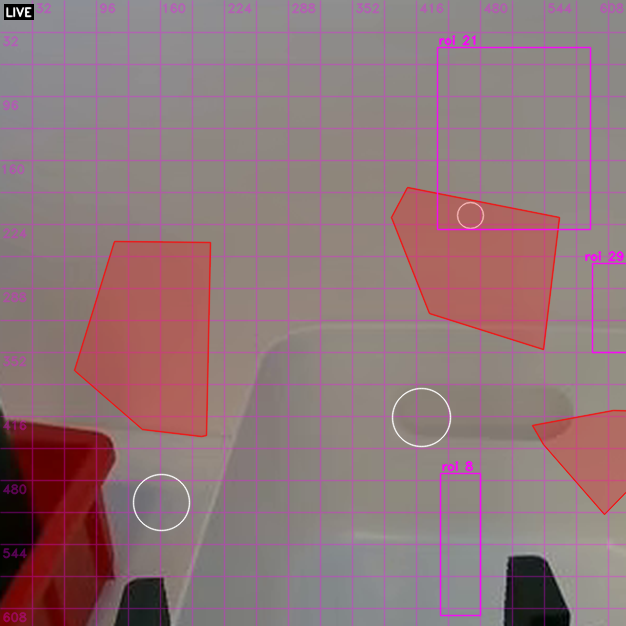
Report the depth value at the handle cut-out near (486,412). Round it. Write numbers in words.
thirty-seven centimetres
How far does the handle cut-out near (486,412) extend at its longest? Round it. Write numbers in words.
eight centimetres
